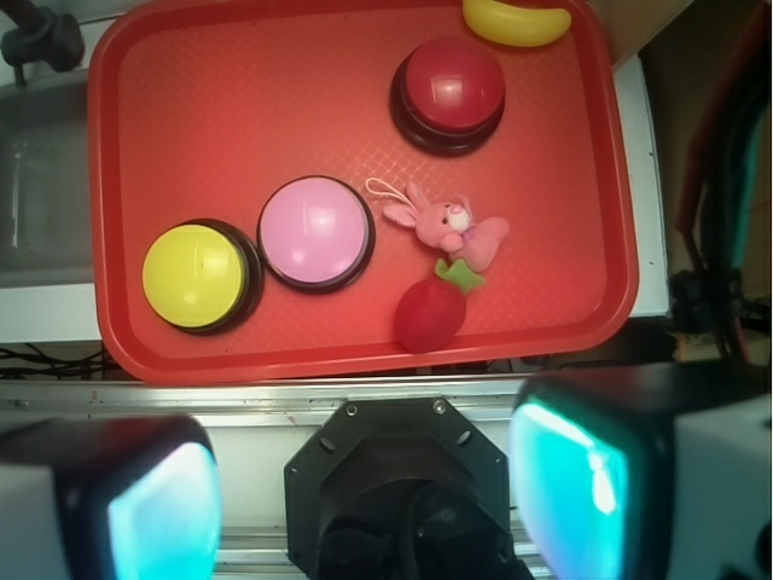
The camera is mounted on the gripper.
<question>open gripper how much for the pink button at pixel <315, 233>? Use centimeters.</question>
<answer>Approximately 7.8 cm.</answer>
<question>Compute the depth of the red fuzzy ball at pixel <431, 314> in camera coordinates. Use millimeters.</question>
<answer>Approximately 268 mm.</answer>
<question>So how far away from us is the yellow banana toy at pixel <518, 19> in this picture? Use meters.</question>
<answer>Approximately 0.290 m.</answer>
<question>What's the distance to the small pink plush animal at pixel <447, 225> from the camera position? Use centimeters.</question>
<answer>Approximately 27.2 cm.</answer>
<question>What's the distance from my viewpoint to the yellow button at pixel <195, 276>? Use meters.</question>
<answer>Approximately 0.267 m.</answer>
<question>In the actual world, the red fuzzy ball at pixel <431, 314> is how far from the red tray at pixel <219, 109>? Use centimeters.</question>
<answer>Approximately 22.7 cm.</answer>
